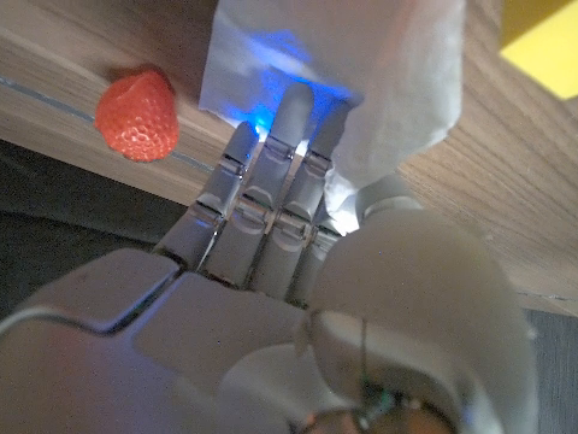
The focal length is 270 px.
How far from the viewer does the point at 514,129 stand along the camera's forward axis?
8.9cm

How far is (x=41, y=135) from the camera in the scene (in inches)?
8.06

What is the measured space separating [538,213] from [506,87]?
9.2 cm

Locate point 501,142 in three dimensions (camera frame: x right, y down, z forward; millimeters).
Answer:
(74, -24, 96)

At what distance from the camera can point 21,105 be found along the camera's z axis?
0.537ft

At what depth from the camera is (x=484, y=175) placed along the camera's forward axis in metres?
0.115

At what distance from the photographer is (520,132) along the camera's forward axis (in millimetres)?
89

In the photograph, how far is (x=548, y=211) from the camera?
0.130 meters

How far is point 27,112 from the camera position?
0.172 metres

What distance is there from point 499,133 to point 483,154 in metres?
0.012

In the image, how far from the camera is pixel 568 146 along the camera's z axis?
91mm

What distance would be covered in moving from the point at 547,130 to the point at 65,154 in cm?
31.4

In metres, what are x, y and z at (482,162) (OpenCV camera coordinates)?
(0.076, -0.020, 0.108)
